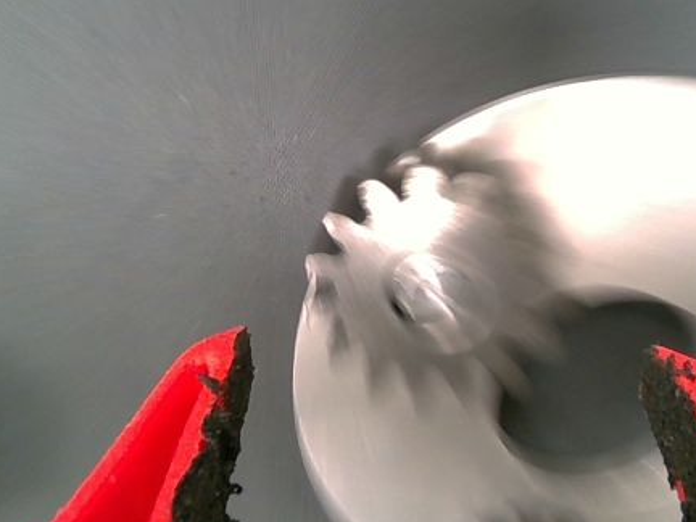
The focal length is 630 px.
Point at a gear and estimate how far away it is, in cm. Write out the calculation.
Location: (437, 284)
Opposite edges: (428, 370), (440, 171)
Apparent size = √((440 - 428)² + (370 - 171)²) = 199 px
Actual size ≈ 4.7 cm
Depth = focal length · actual size / apparent size = 630 · 4.7 / 199 = 14.9 cm
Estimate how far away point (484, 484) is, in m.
0.156
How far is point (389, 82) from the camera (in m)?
0.136
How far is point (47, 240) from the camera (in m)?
0.149
